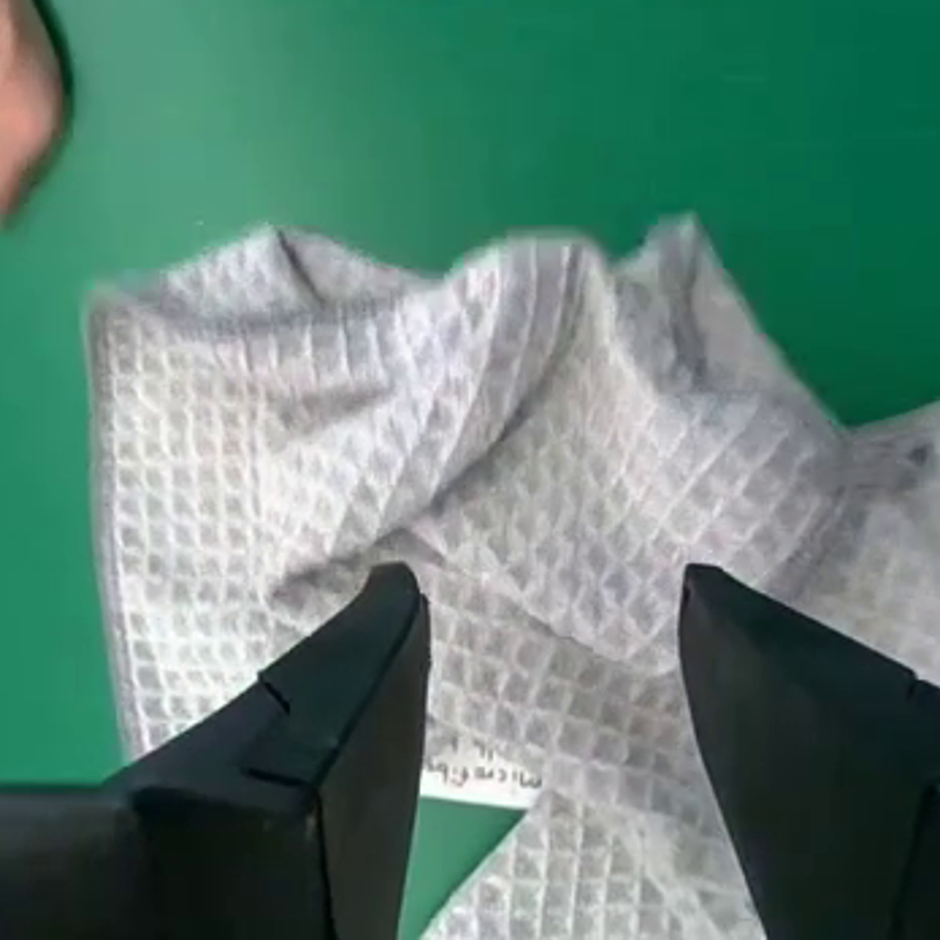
For the fingertips to be even with the white waffle-weave towel at (684,480), the arm must advance 2.6 inches.
For alignment with the white waffle-weave towel at (684,480), the direction of travel is right.
